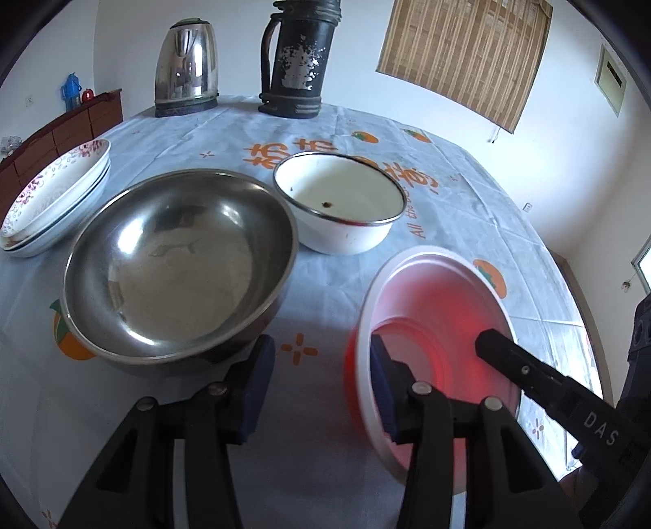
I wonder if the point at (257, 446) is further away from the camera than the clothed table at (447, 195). no
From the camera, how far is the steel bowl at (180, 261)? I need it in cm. about 13.1 cm
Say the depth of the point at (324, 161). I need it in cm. about 21.2 cm
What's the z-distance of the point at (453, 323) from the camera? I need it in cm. about 13.1 cm
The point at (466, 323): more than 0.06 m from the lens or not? yes
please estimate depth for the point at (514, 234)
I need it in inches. about 12.1 in
